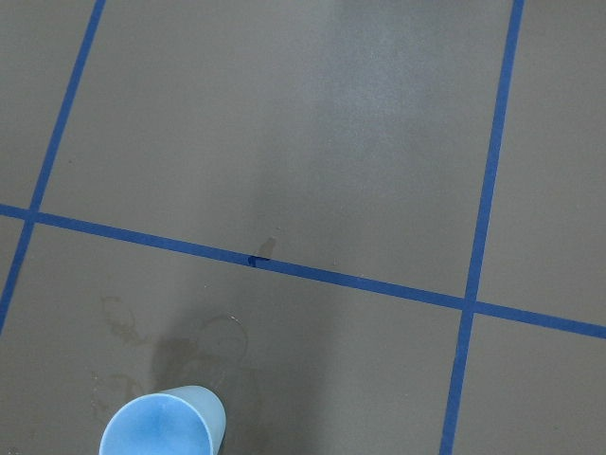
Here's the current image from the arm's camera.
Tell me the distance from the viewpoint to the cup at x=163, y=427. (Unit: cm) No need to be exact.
around 36 cm
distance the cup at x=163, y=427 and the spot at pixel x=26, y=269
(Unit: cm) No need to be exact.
around 19 cm
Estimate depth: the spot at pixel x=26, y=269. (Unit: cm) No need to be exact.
around 39 cm
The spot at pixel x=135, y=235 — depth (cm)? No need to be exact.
around 39 cm
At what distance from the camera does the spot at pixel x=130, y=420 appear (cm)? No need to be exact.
around 32 cm
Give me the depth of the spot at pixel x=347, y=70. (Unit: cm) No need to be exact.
around 40 cm
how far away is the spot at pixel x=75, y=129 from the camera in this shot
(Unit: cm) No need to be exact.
around 41 cm
